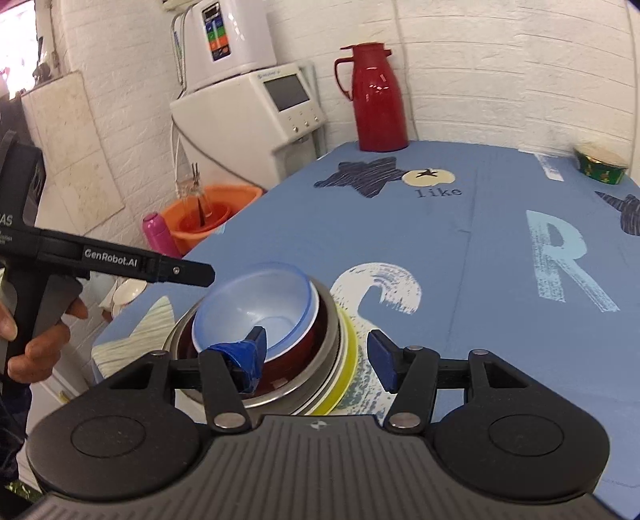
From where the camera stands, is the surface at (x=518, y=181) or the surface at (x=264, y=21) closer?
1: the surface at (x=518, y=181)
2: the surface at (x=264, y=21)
1
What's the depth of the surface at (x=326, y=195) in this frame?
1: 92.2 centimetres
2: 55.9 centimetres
2
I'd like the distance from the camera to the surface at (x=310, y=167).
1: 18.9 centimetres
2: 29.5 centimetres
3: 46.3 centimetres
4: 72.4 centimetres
4
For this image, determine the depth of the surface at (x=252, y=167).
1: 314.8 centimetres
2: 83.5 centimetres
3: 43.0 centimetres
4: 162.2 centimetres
2
